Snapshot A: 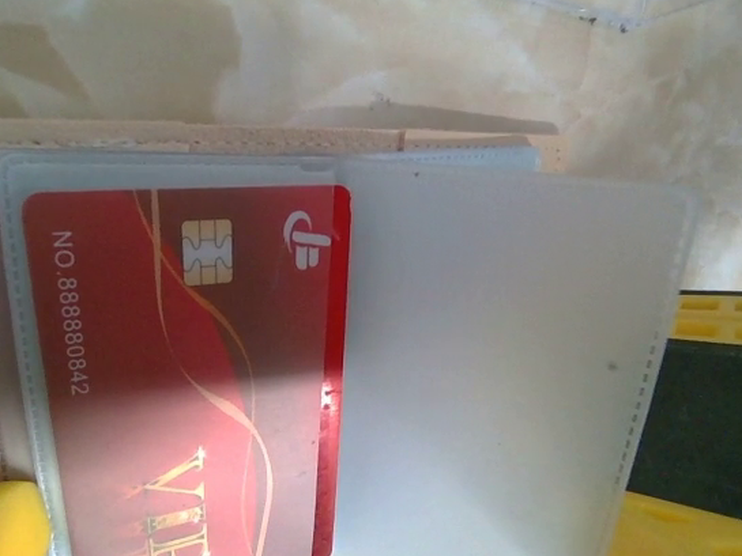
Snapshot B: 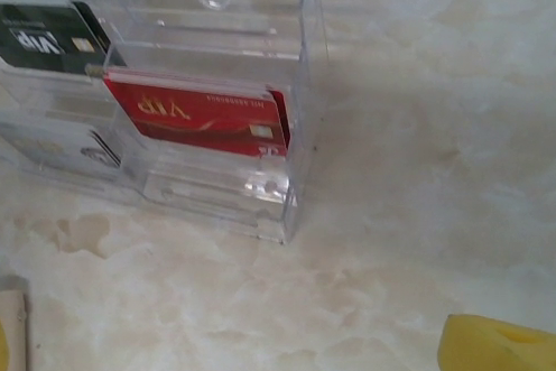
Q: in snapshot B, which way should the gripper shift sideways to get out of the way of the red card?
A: Right.
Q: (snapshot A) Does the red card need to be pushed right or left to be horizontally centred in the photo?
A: Right.
